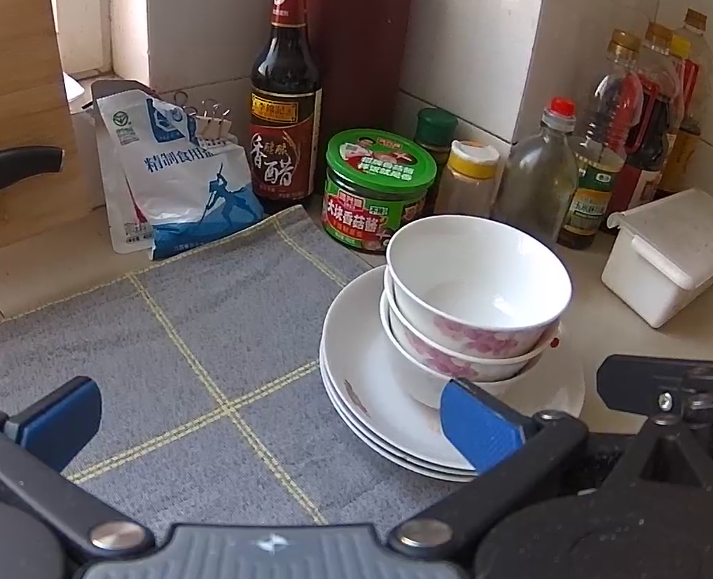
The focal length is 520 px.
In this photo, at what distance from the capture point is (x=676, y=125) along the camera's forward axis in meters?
0.545

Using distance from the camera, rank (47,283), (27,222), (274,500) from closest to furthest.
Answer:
(274,500)
(27,222)
(47,283)

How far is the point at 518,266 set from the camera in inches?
12.93

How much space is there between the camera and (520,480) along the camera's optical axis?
0.255ft

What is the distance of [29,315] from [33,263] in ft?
0.234

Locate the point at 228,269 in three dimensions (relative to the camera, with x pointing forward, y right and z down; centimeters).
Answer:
(43.2, -10.7, -1.7)

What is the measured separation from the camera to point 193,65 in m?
0.470

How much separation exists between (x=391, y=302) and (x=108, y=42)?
43.8 cm

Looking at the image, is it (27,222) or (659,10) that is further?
(659,10)

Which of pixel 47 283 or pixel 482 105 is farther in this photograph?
pixel 482 105

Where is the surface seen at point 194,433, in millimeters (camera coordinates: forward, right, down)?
(306, -98, 91)

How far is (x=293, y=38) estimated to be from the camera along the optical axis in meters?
0.416

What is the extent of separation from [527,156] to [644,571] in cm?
40.9

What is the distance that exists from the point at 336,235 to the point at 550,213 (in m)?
0.197

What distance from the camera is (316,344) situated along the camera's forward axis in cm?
38.3

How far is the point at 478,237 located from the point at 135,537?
30.8 cm

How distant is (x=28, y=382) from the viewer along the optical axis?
0.305 m

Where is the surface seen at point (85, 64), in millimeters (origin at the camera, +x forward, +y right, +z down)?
(475, -289, -246)

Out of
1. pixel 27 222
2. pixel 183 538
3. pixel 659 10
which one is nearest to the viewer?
pixel 183 538

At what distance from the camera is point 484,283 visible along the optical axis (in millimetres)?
339

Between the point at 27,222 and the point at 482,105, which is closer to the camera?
the point at 27,222

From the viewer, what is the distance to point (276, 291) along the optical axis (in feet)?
1.380

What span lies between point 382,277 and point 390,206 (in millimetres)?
90
